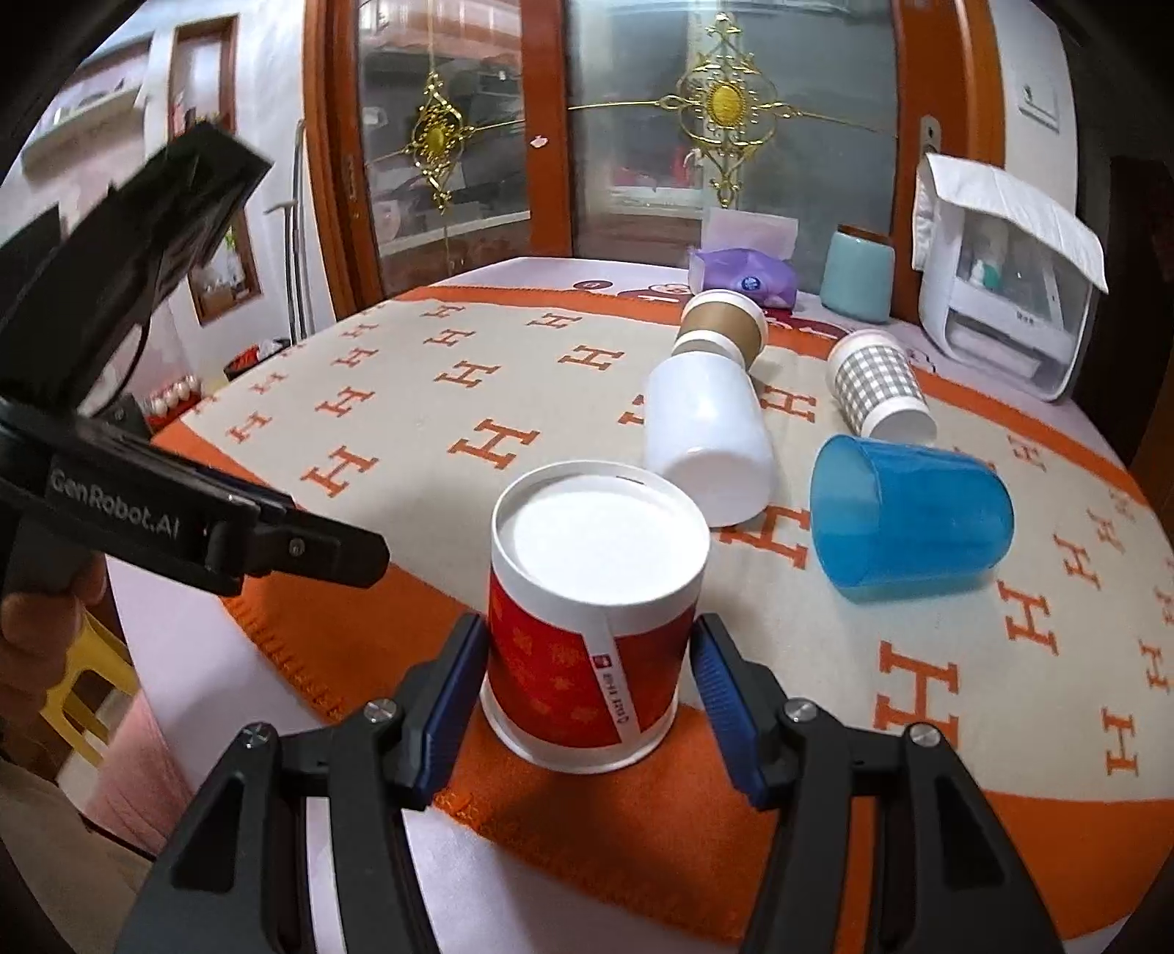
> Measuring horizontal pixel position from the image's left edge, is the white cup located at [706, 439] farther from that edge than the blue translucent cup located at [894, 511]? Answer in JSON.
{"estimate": "no"}
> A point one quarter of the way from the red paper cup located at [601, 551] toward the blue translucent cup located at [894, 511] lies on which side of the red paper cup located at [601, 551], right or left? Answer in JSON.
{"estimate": "right"}
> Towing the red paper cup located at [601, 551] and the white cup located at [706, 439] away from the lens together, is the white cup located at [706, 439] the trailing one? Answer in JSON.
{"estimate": "no"}
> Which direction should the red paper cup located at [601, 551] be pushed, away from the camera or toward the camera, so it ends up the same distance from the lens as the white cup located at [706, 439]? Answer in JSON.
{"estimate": "away from the camera"}
